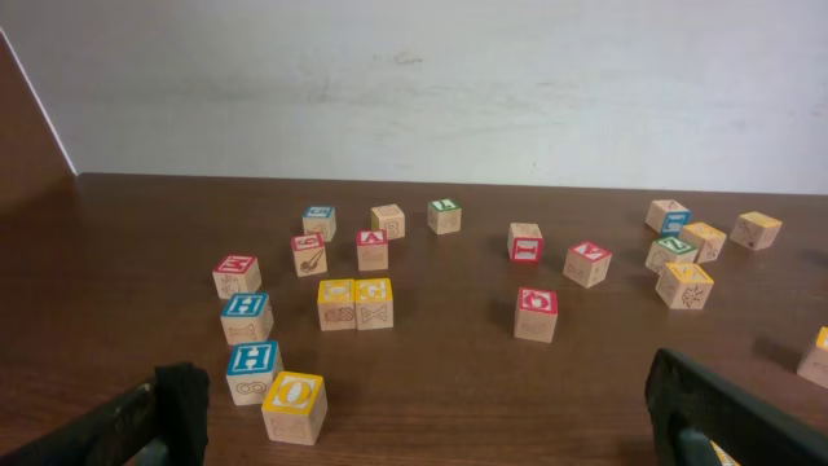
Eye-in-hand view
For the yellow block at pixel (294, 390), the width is 30 mm.
